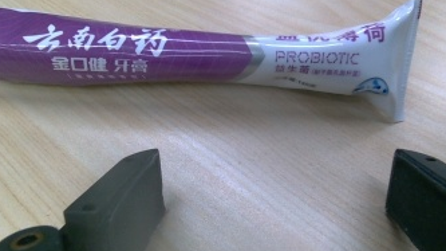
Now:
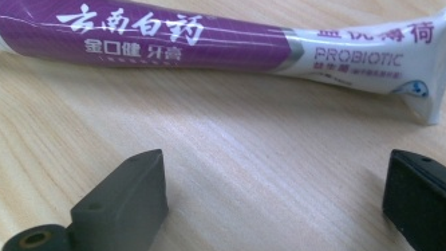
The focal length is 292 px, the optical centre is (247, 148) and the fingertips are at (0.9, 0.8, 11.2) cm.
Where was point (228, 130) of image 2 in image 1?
[199, 139]
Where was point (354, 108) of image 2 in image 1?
[321, 110]
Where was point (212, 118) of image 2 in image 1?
[183, 129]
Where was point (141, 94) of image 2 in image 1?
[112, 111]
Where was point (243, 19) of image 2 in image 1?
[205, 30]
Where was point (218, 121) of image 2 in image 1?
[189, 132]
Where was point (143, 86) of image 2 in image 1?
[114, 103]
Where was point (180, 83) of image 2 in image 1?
[150, 98]
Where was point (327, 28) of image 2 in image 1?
[286, 34]
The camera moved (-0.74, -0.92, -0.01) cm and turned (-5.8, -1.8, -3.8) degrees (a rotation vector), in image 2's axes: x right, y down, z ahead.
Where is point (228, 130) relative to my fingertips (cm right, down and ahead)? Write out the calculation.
Same point in image 1: (199, 139)
Lens distortion: small
Corrected for the turn = (199, 139) rotated by (5.8, 1.8, 3.8) degrees = (210, 106)
Disparity in y = 106 − 130 = -24 px
Pixels from centre = 106 − 148 = -42 px
Depth = (focal length × move down − pixels from centre × move ahead) / disparity = (292 × (-0.92) − (-42) × (-0.01)) / (-24) = (-268.64 − 0.42) / (-24) = -269.06 / (-24) = 11.2 cm
Right of the camera = (x − centre x) × depth / focal length = (228 − 247) × 11.2 / 292 = -0.7 cm
Down from the camera = (y − centre y) × depth / focal length = (130 − 148) × 11.2 / 292 = -0.7 cm
Offset = (right, down, depth) − fingertips = (-0.7, -0.7, 11.2) − (0.9, 0.8, 11.2) = (-1.6, -1.5, 0.0) cm
Between the fingers? maybe
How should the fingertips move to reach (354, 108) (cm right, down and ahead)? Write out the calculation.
Same point in image 1: (321, 110)
Lens distortion: small
Corrected for the turn = (321, 110) rotated by (5.8, 1.8, 3.8) degrees = (336, 84)
Disparity in y = 84 − 108 = -24 px
Pixels from centre = 84 − 148 = -64 px
Depth = (focal length × move down − pixels from centre × move ahead) / disparity = (292 × (-0.92) − (-64) × (-0.01)) / (-24) = (-268.64 − 0.64) / (-24) = -269.28 / (-24) = 11.2 cm
Right of the camera = (x − centre x) × depth / focal length = (354 − 247) × 11.2 / 292 = 4.1 cm
Down from the camera = (y − centre y) × depth / focal length = (108 − 148) × 11.2 / 292 = -1.5 cm
Offset = (right, down, depth) − fingertips = (4.1, -1.5, 11.2) − (0.9, 0.8, 11.2) = (3.2, -2.3, 0.0) cm
Between the fingers? no
